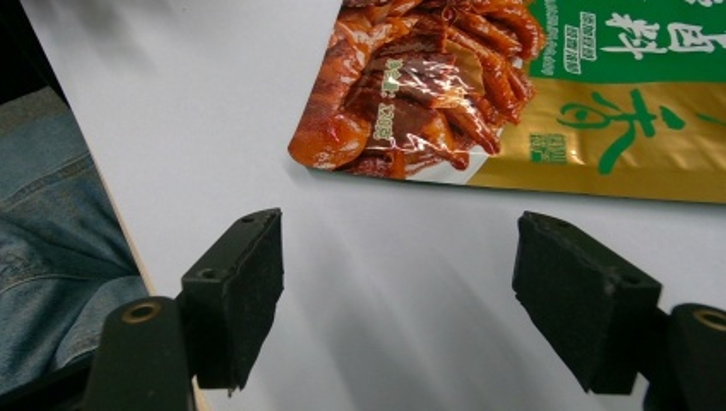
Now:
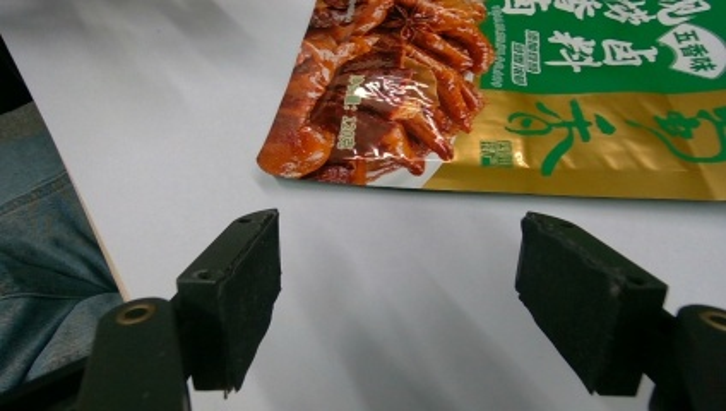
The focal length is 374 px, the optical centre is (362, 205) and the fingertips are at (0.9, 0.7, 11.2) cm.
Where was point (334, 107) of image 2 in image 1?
[370, 93]
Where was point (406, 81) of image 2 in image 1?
[448, 67]
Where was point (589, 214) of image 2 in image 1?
[654, 219]
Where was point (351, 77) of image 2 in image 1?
[389, 62]
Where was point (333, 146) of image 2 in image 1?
[369, 136]
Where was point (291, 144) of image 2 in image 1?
[324, 133]
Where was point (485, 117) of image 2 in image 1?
[535, 108]
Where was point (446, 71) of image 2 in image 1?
[492, 56]
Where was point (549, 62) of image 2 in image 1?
[607, 48]
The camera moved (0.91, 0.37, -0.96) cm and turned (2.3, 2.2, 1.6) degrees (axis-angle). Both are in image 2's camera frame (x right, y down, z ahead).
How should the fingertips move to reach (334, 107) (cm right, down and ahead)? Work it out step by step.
In image 1: (370, 93)
Lens distortion: small
Corrected for the turn = (370, 93) rotated by (-2.3, -2.2, -1.6) degrees = (353, 109)
Disparity in x = 353 - 334 = 19 px
Pixels from centre = 353 - 362 = -9 px
Depth = (focal length * move right - pixels from centre * move ahead) / disparity = (374 * 0.91 - (-9) * (-0.96)) / 19 = (340.34 - 8.64) / 19 = 331.7 / 19 = 17.5 cm
Right of the camera = (x - centre x) * depth / focal length = (334 - 362) * 17.5 / 374 = -1.3 cm
Down from the camera = (y - centre y) * depth / focal length = (107 - 205) * 17.5 / 374 = -4.6 cm
From the fingertips = (right, down, depth) - fingertips = (-1.3, -4.6, 17.5) - (0.9, 0.7, 11.2) = (-2.2, -5.3, 6.3) cm
Between the fingers? no
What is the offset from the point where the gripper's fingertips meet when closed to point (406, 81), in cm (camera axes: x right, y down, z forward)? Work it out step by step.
In image 1: (448, 67)
Lens distortion: small
Corrected for the turn = (448, 67) rotated by (-2.3, -2.2, -1.6) degrees = (428, 83)
Disparity in x = 428 - 406 = 22 px
Pixels from centre = 428 - 362 = 66 px
Depth = (focal length * move right - pixels from centre * move ahead) / disparity = (374 * 0.91 - 66 * (-0.96)) / 22 = (340.34 - (-63.36)) / 22 = 403.7 / 22 = 18.3 cm
Right of the camera = (x - centre x) * depth / focal length = (406 - 362) * 18.3 / 374 = 2.2 cm
Down from the camera = (y - centre y) * depth / focal length = (81 - 205) * 18.3 / 374 = -6.1 cm
From the fingertips = (right, down, depth) - fingertips = (2.2, -6.1, 18.3) - (0.9, 0.7, 11.2) = (1.3, -6.8, 7.1) cm
Between the fingers? no
